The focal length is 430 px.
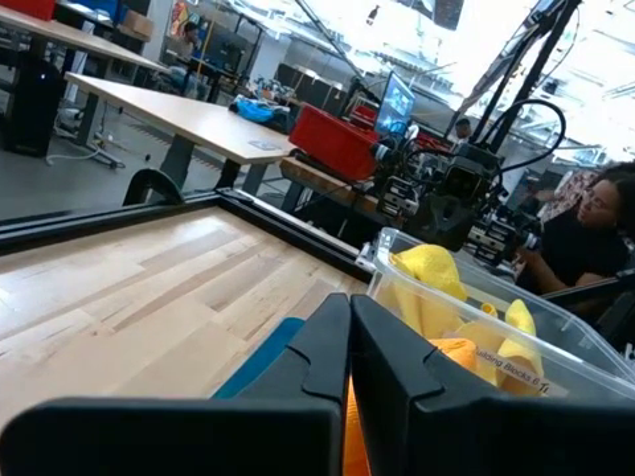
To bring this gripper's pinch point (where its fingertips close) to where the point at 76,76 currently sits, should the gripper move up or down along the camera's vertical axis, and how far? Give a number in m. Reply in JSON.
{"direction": "up", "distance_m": 0.615}

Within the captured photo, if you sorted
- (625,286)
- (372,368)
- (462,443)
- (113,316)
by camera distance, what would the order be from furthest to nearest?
(625,286)
(113,316)
(372,368)
(462,443)

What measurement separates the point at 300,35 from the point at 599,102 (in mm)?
3384

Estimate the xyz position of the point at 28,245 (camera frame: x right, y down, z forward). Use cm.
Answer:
(-29.4, 0.7, 42.9)

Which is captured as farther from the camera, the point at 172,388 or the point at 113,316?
the point at 113,316

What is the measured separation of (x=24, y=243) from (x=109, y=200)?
2727 millimetres

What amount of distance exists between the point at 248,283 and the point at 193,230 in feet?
0.503

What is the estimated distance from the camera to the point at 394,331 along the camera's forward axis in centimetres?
8.1

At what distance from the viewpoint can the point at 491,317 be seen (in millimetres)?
348

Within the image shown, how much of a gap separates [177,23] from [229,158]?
14.024ft

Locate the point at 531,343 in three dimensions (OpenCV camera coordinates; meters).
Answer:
(0.172, 0.085, 0.345)

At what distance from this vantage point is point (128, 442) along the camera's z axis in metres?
0.034

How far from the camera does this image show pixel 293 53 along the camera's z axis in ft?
16.458

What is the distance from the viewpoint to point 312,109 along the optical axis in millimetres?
2204

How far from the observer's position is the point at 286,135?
3.029 metres

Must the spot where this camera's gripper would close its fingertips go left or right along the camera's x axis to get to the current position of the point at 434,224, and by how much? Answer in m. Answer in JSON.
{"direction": "right", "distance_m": 0.139}

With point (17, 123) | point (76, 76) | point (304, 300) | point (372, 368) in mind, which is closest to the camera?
point (372, 368)

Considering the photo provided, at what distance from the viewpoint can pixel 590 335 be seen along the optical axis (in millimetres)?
458

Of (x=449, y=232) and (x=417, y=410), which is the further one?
(x=449, y=232)

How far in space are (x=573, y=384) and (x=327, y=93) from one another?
4.857m

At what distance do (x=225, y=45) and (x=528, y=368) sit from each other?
5.271m

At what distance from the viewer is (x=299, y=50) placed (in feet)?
16.393

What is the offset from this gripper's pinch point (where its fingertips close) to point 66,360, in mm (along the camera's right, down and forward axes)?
(-202, 74, 216)

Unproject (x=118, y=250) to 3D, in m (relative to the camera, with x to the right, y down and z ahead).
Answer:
(-0.237, 0.015, 0.506)

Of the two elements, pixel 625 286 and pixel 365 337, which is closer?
pixel 365 337

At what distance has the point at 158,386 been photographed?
34.0 cm

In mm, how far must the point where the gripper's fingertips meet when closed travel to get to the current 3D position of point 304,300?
498
